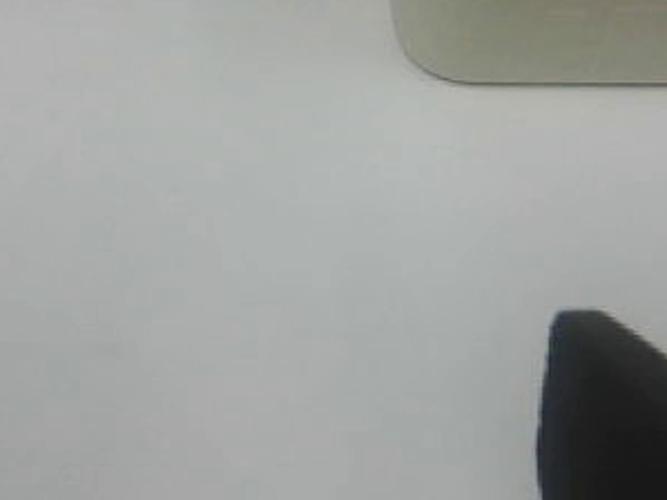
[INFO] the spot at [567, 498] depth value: 12.0 centimeters
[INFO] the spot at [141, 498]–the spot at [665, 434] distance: 28.6 centimeters
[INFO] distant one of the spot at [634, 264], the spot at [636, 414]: the spot at [634, 264]
